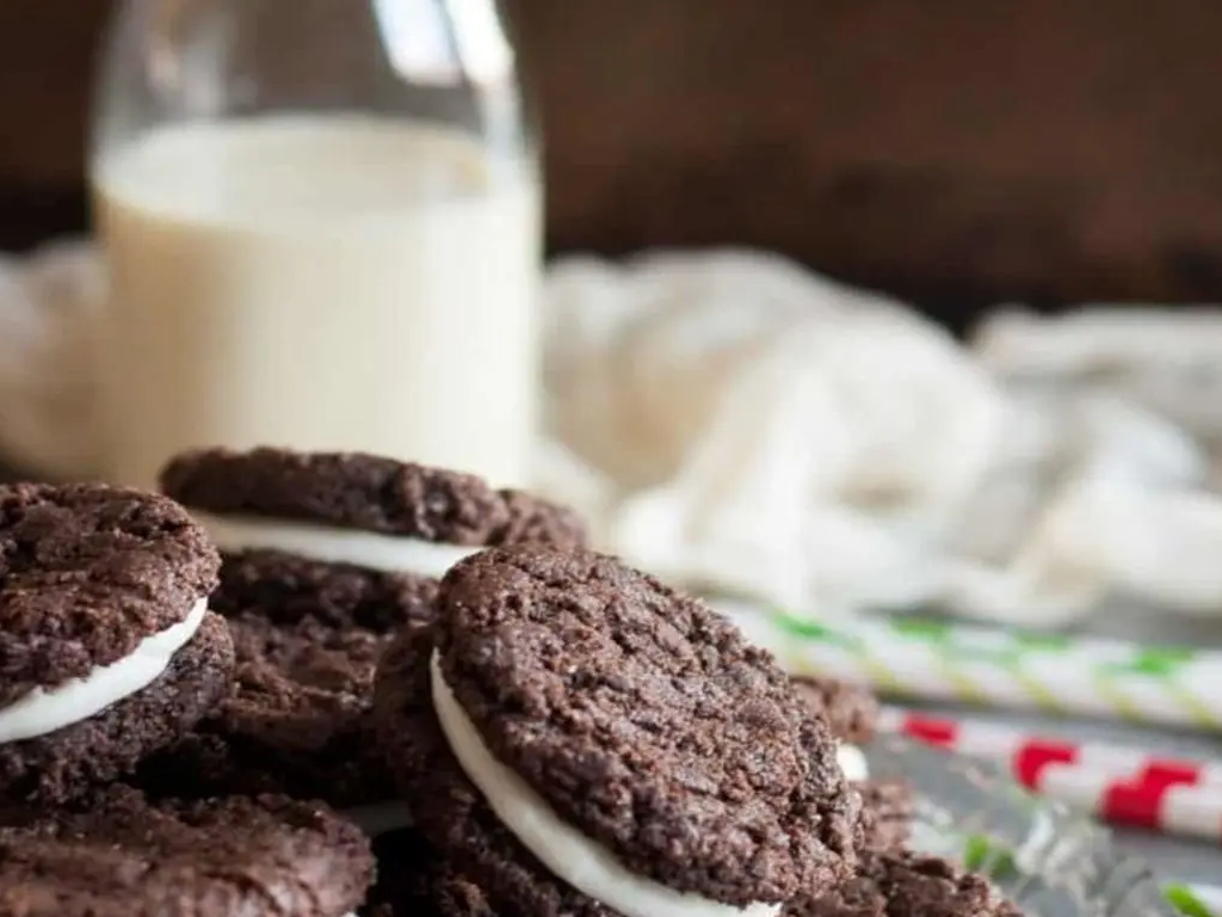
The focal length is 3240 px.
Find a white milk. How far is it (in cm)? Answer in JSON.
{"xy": [319, 293], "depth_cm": 56.6}
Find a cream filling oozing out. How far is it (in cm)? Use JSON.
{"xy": [576, 844], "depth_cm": 38.2}
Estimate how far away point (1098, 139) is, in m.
0.740
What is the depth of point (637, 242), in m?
0.769
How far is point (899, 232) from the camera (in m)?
0.754
